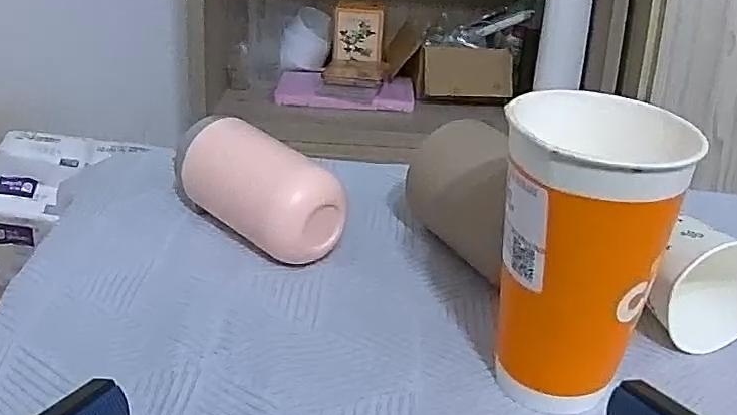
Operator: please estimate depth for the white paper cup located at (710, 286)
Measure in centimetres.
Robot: ~38.4 centimetres
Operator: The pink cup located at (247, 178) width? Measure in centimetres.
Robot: ~5.8 centimetres
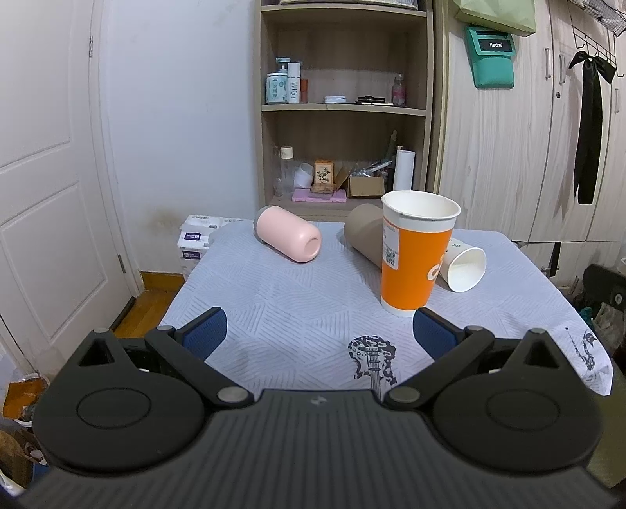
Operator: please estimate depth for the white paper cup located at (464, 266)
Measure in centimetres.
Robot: ~37.5 centimetres
